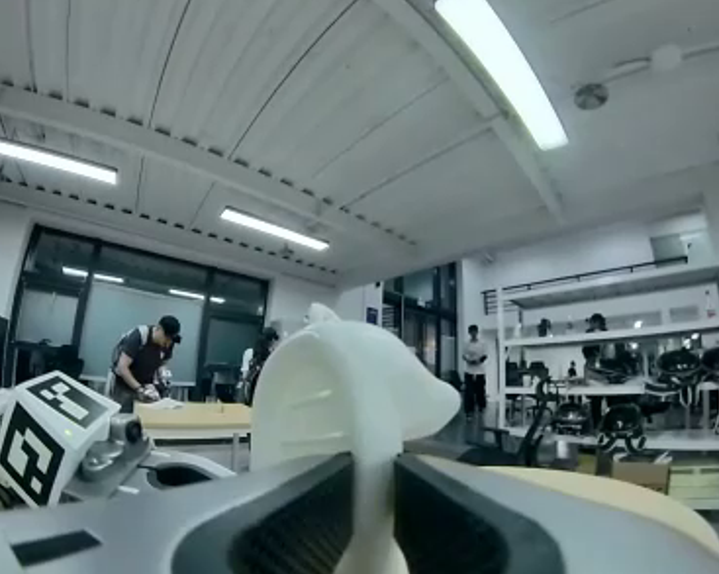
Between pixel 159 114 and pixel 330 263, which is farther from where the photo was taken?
pixel 330 263

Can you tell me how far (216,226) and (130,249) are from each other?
1344 millimetres

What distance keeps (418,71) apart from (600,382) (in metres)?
2.640

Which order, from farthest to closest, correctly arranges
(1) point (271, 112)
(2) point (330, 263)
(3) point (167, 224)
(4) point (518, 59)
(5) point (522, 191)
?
1. (2) point (330, 263)
2. (3) point (167, 224)
3. (5) point (522, 191)
4. (1) point (271, 112)
5. (4) point (518, 59)

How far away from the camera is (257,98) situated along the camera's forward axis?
6.094ft

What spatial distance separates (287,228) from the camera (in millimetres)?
2963

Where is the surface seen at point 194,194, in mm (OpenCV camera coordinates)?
(-1809, -1027, 3001)

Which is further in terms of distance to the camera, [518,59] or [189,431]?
[189,431]

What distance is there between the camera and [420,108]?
1892 mm

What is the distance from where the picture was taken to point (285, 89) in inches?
70.29

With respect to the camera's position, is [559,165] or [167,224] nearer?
[559,165]

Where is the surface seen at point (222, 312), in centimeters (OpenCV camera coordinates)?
(-207.9, 36.5, 426.7)

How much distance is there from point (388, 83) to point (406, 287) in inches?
159.25

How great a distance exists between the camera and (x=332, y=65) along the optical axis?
1610 mm

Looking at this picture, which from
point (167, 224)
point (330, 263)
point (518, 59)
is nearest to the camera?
point (518, 59)

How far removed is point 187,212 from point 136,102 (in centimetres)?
172.4

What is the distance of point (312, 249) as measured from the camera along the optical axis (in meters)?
4.318

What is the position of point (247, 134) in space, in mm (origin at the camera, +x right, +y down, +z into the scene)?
(-896, -1227, 2184)

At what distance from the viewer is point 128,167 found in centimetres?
247.7

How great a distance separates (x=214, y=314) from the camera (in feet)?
13.764

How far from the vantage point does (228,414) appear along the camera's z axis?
2035 mm

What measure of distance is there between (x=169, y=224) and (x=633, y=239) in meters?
8.969

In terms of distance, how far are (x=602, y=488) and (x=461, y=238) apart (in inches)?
125.84
